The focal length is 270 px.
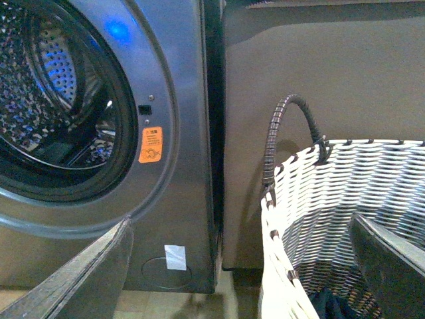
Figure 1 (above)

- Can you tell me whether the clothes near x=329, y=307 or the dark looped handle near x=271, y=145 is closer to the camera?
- the dark looped handle
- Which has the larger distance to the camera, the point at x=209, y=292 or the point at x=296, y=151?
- the point at x=209, y=292
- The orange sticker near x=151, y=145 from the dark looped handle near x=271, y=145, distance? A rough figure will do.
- 22 centimeters
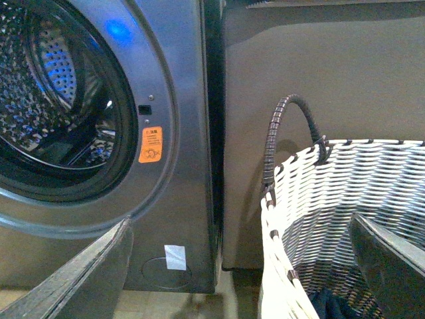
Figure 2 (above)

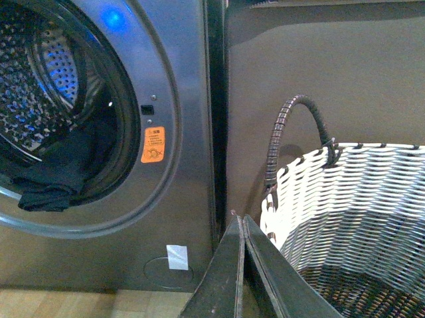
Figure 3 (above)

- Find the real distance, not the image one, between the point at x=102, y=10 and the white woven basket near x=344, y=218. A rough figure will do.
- 47 centimeters
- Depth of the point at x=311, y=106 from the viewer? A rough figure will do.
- 31 centimeters
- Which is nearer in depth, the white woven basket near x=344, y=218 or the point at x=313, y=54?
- the point at x=313, y=54
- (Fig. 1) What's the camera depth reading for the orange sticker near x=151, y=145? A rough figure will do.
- 42 centimeters
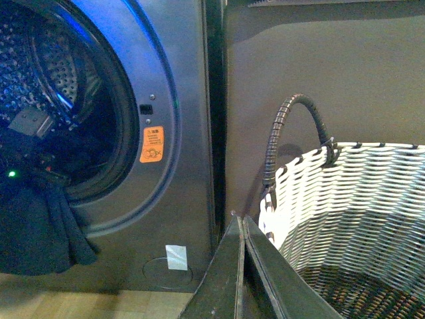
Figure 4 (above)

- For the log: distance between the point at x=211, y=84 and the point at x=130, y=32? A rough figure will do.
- 12 centimeters
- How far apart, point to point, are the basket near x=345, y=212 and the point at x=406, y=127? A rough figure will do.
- 16 centimeters
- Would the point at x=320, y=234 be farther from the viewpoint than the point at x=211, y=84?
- yes
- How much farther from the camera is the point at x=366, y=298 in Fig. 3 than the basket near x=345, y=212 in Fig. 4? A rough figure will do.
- 8 centimeters
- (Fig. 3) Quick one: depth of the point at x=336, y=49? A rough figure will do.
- 34 centimeters
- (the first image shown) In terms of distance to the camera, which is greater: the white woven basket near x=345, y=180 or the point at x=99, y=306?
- the white woven basket near x=345, y=180
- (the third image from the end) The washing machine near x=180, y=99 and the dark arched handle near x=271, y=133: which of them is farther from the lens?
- the washing machine
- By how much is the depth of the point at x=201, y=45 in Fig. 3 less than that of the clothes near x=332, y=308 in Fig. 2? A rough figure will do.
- 15 centimeters
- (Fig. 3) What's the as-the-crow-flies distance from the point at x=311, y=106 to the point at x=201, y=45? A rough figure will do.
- 15 centimeters
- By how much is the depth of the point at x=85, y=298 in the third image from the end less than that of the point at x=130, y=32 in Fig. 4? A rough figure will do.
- 26 centimeters
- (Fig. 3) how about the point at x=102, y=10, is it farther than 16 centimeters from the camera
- yes
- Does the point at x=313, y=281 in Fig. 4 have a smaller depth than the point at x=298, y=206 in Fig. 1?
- no
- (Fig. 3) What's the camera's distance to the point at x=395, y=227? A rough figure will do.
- 44 centimeters
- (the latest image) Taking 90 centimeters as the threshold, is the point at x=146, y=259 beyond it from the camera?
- no
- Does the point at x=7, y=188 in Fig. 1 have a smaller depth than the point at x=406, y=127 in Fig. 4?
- no
